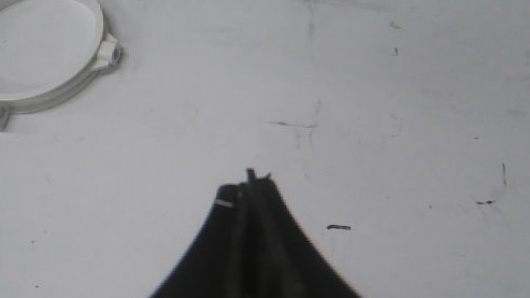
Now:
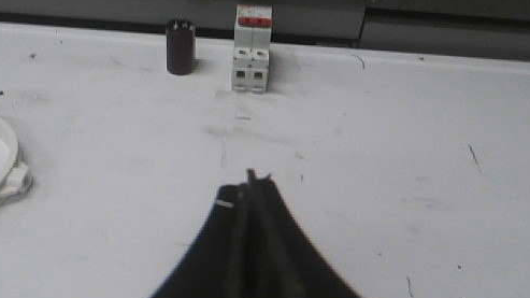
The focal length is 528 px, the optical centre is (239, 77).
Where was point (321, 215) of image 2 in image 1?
[415, 94]
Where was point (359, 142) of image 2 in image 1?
[464, 8]
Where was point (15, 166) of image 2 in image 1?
[104, 39]
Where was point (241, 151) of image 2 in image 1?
[330, 19]
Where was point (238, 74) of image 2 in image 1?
out of view
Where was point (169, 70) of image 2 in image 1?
out of view
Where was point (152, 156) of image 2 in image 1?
[236, 25]
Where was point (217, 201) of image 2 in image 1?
on the gripper
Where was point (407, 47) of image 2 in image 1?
out of view
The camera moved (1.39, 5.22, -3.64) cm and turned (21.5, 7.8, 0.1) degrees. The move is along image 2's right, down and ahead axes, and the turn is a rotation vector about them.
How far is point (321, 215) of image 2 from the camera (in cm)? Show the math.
Same point in image 1: (415, 94)
Lens distortion: small
Without the rotation = (415, 94) rotated by (-21.5, -7.8, -0.1) degrees = (349, 300)
Parallax in y = 300 - 215 = 85 px
Pixels from centre = 300 - 77 = 223 px
Depth = (focal length · move down - pixels from centre · move ahead) / parallax = (528 · 5.22 - 223 · (-3.64)) / 85 = (2756.16 - (-811.72)) / 85 = 3567.88 / 85 = 42.0 cm
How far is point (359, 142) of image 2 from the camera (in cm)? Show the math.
Same point in image 1: (464, 8)
Lens distortion: small
Without the rotation = (464, 8) rotated by (-21.5, -7.8, -0.1) degrees = (386, 208)
Parallax in y = 208 - 142 = 66 px
Pixels from centre = 208 - 77 = 131 px
Depth = (focal length · move down - pixels from centre · move ahead) / parallax = (528 · 5.22 - 131 · (-3.64)) / 66 = (2756.16 - (-476.84)) / 66 = 3233 / 66 = 49.0 cm
